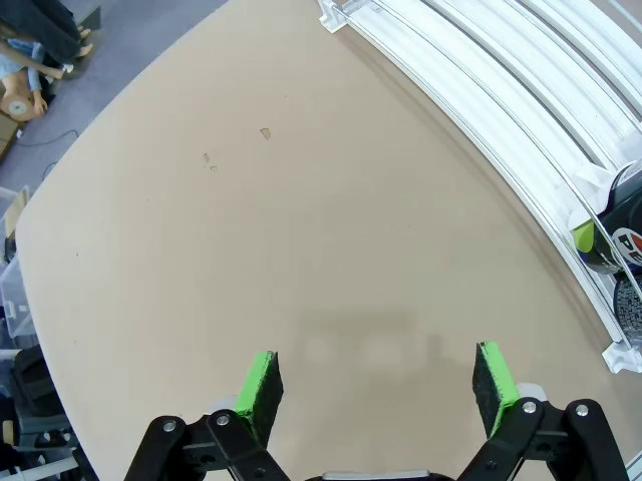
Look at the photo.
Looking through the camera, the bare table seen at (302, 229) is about 26.8 cm away.
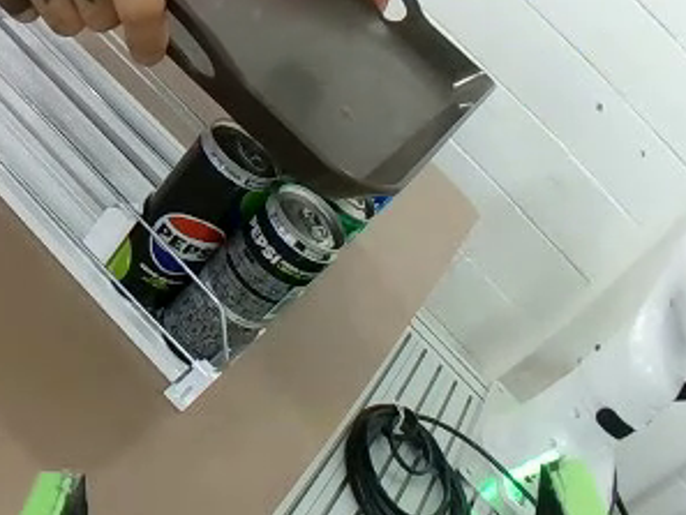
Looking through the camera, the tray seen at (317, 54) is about 58.8 cm away.
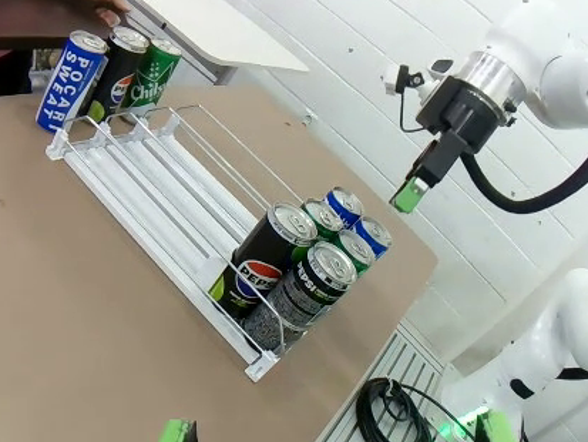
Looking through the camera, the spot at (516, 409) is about 88.4 cm away.
